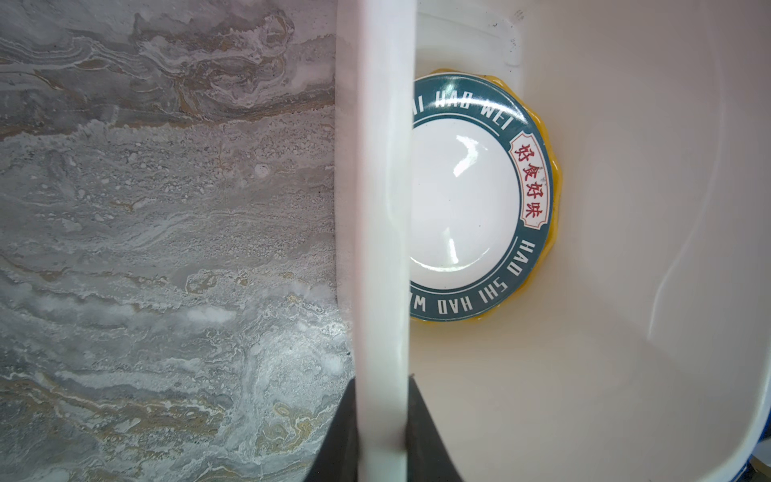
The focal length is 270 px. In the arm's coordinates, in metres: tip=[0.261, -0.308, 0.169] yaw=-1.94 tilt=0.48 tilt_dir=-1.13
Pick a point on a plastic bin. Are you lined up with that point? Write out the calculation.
Plastic bin: pixel (654, 283)
Where the gripper would land: (323, 276)
Gap right in the image ≈ 0.209 m
Gap up in the image ≈ 0.008 m (measured in the arm's xy plane; from this camera angle, the point appears below the landing spot)
Image right, in the arm's axes = (cos(yaw), sin(yaw)) = (cos(-1.94), sin(-1.94)) = (-0.361, -0.933)
Image up, in the arm's axes = (-sin(yaw), cos(yaw)) = (0.933, -0.361)
Move = gap right × image right + gap up × image up = 0.209 × (-0.361, -0.933) + 0.008 × (0.933, -0.361) = (-0.068, -0.198) m
Goal = tip + move = (0.261, -0.308) + (-0.068, -0.198) = (0.193, -0.506) m
Length of the move = √((-0.068)² + (-0.198)²) = 0.209 m
Lined up (within 0.02 m)? 0.209 ≥ 0.02, so no
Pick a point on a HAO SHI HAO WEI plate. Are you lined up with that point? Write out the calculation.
HAO SHI HAO WEI plate: pixel (486, 174)
Where the gripper would land: (323, 276)
Gap right in the image ≈ 0.131 m
Gap up in the image ≈ 0.082 m
Image right, in the arm's axes = (cos(yaw), sin(yaw)) = (cos(-1.94), sin(-1.94)) = (-0.361, -0.933)
Image up, in the arm's axes = (-sin(yaw), cos(yaw)) = (0.933, -0.361)
Move = gap right × image right + gap up × image up = 0.131 × (-0.361, -0.933) + 0.082 × (0.933, -0.361) = (0.029, -0.152) m
Goal = tip + move = (0.261, -0.308) + (0.029, -0.152) = (0.290, -0.460) m
Length of the move = √(0.029² + (-0.152)²) = 0.155 m
Lined up (within 0.02 m)? 0.155 ≥ 0.02, so no
